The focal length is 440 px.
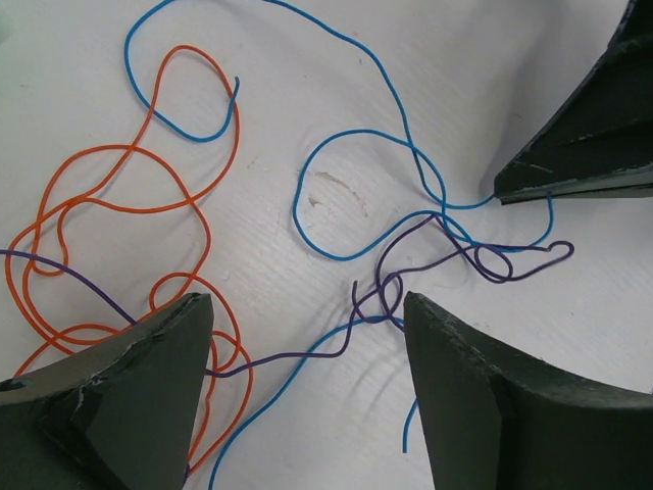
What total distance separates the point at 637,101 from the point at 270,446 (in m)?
0.23

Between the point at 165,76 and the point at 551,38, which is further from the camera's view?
the point at 551,38

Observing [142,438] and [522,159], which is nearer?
[142,438]

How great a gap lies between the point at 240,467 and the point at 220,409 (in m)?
0.03

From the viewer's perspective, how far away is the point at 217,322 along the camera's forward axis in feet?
0.69

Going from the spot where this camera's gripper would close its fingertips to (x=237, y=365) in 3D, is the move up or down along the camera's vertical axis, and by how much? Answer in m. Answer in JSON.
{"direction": "down", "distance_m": 0.038}

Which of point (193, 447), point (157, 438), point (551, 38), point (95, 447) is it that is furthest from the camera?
point (551, 38)

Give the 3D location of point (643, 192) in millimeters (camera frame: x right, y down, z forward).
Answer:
(157, -26, 223)

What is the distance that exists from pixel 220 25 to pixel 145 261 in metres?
0.13

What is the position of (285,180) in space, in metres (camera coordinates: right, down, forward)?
(-0.022, -0.033, 0.227)

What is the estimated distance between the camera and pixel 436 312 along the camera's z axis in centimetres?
12.2

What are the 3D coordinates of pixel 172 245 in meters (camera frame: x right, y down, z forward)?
(-0.073, 0.000, 0.208)

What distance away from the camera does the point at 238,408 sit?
0.21 meters

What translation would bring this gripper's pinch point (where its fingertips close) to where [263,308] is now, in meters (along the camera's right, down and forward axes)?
(-0.024, 0.011, 0.067)

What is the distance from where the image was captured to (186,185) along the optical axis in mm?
213

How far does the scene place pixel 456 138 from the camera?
259 millimetres

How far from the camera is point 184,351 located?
117mm

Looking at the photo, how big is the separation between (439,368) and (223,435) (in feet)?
0.43

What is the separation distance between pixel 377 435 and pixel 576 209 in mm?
182

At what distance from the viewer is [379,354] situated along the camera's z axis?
0.23m

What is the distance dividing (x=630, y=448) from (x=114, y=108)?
8.94 inches

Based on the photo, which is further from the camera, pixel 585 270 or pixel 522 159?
pixel 585 270

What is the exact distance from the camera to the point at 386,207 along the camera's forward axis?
241 mm

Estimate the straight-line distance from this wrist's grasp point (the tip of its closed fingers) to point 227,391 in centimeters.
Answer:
8.5

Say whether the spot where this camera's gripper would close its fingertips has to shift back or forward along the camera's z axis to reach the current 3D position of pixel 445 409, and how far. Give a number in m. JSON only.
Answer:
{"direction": "back", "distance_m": 0.043}

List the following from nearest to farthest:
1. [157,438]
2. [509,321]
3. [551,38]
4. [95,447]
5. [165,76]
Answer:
[95,447], [157,438], [165,76], [509,321], [551,38]

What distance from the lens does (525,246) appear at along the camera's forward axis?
0.859ft
